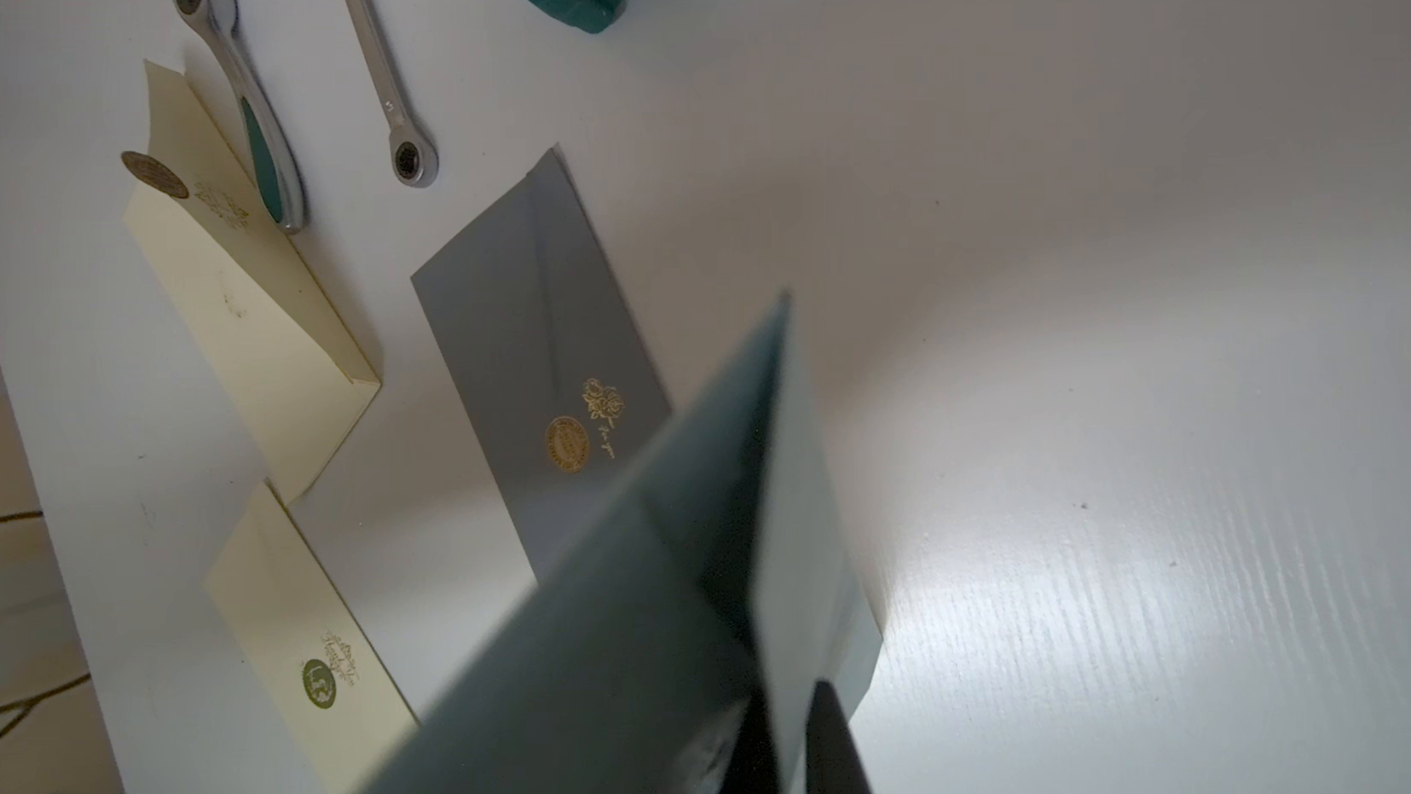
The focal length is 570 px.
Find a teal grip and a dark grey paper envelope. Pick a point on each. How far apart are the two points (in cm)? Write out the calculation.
Teal grip: at (257, 140), depth ≈ 31.8 cm
Dark grey paper envelope: at (535, 332), depth ≈ 27.6 cm
Difference in the image plane ≈ 20.3 cm
Depth difference = 31.8 − 27.6 = 4.2 cm
Distance = √(difference in the image plane² + depth difference²) = √(20.3² + 4.2²) = 20.7 cm
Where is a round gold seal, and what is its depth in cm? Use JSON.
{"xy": [563, 438], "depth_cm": 27.6}
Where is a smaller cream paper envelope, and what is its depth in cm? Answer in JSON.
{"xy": [274, 339], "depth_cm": 34.5}
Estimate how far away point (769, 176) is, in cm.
22.8
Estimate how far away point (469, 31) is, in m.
0.272
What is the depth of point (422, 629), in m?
0.327
